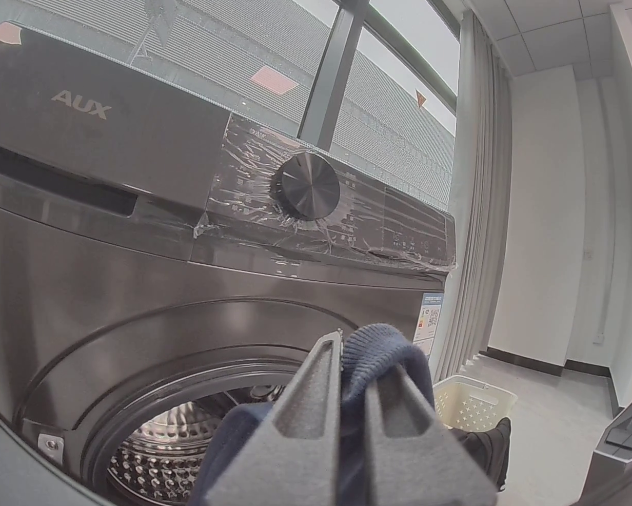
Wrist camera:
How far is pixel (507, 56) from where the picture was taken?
174.1 centimeters

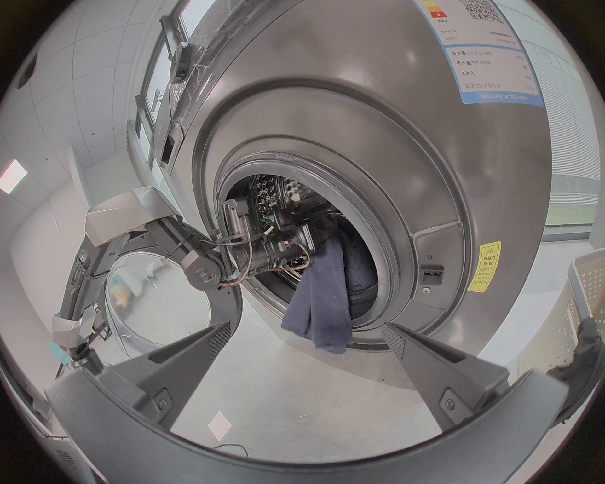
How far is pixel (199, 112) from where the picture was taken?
15.3 centimeters

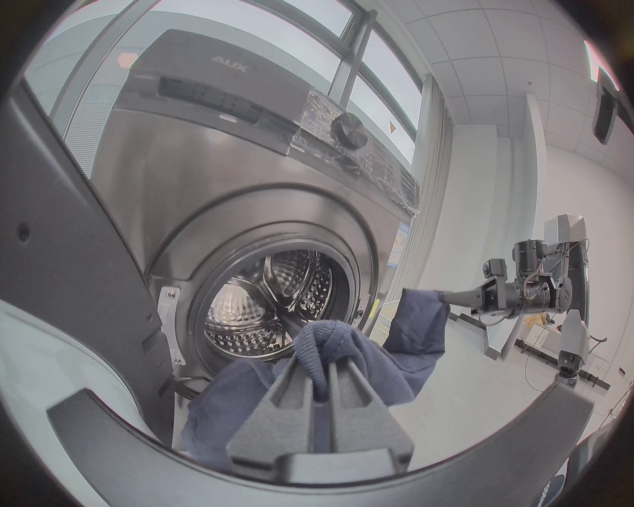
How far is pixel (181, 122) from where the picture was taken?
11.7 centimeters

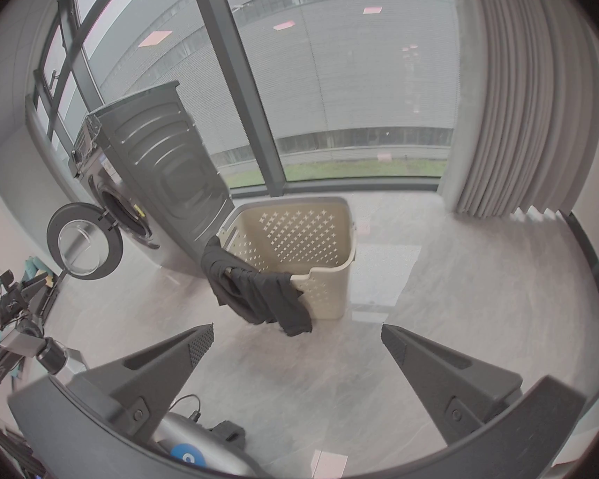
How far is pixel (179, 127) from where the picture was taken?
55.1 centimeters

